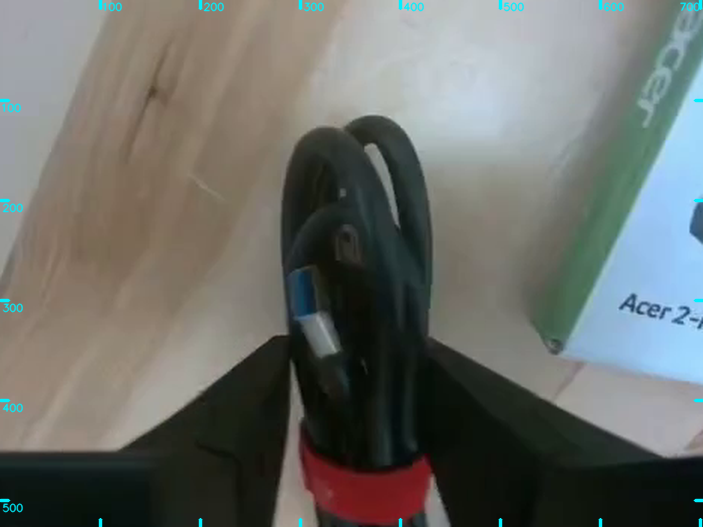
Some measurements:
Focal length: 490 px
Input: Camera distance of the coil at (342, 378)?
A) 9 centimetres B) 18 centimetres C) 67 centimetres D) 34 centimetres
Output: A)
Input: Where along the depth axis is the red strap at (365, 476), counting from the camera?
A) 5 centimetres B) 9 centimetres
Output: B)
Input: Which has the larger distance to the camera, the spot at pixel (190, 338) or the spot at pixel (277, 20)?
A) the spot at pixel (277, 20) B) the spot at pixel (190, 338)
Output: B)
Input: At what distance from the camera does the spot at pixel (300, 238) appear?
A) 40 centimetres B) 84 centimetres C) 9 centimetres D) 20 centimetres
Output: C)
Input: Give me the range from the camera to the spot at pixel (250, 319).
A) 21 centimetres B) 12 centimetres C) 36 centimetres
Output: B)
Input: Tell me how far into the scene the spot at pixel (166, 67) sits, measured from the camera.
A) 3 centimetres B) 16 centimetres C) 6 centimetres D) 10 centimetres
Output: D)
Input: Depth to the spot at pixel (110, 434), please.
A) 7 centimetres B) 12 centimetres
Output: B)
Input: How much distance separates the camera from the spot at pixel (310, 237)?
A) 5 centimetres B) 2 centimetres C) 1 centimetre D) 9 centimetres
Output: D)
